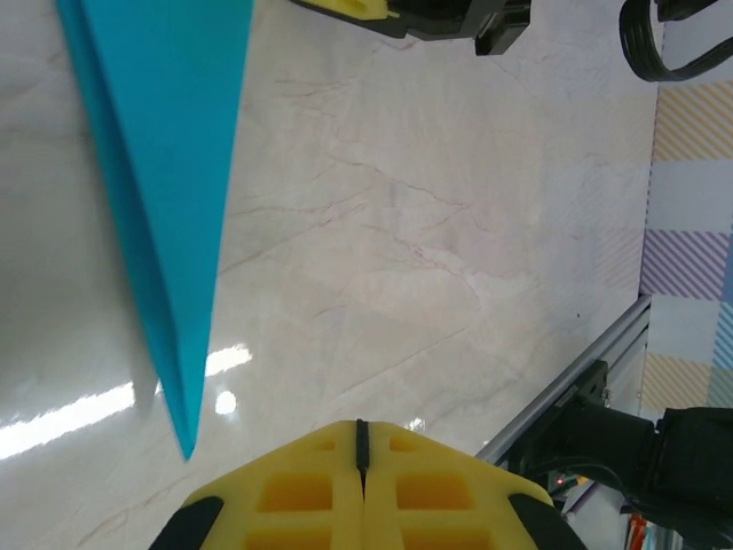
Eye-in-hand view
Operator: Does pixel x=369, y=403 or pixel x=238, y=117 sit farther from the camera?
Robot: Pixel x=369, y=403.
Operator: Does pixel x=498, y=527 or pixel x=291, y=309 sit farther from the camera?
Robot: Pixel x=291, y=309.
Operator: Does pixel x=85, y=442 or pixel x=273, y=175 sit farther from the camera?
Robot: Pixel x=273, y=175.
Operator: For this image, determine the depth of pixel x=675, y=118. Round it.
Robot: 55 cm.
Operator: how far apart pixel x=675, y=118 and pixel x=238, y=117
Round it.
Robot: 61 cm.
Operator: Measure how far pixel x=369, y=403 and pixel x=291, y=309 are from each other. Round it.
Robot: 7 cm.
